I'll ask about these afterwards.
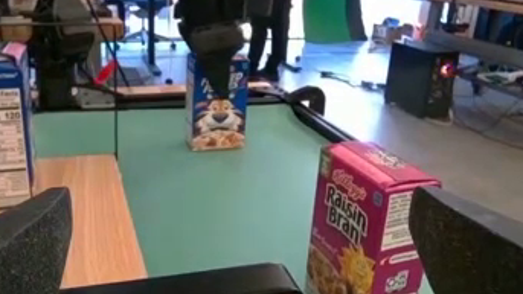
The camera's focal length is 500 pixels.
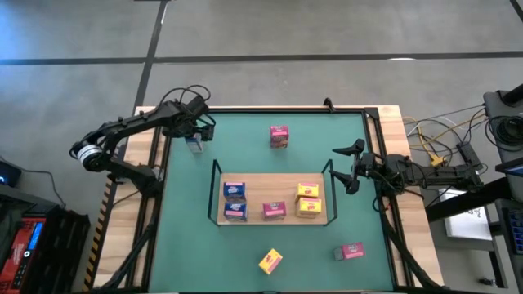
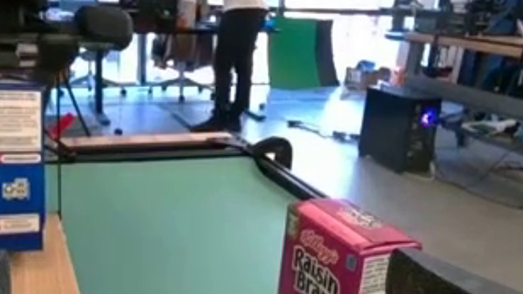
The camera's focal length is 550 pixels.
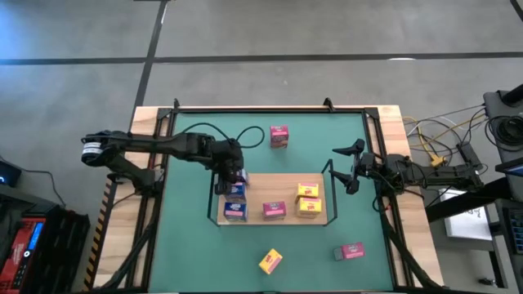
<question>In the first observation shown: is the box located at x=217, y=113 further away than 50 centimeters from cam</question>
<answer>yes</answer>
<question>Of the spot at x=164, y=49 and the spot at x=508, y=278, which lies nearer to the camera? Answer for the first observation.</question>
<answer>the spot at x=508, y=278</answer>
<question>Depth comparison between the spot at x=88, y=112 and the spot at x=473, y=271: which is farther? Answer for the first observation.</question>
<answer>the spot at x=88, y=112</answer>
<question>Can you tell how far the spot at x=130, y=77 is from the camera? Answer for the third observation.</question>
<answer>about 461.3 centimeters</answer>
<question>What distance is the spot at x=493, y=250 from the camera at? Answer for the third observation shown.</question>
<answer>about 287.9 centimeters</answer>
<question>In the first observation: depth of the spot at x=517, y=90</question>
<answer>about 380.1 centimeters</answer>
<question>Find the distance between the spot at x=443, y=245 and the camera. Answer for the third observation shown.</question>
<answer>about 287.7 centimeters</answer>
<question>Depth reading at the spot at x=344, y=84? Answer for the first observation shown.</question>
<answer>about 450.7 centimeters</answer>
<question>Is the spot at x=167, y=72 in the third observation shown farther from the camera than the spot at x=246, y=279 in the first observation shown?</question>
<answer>yes</answer>
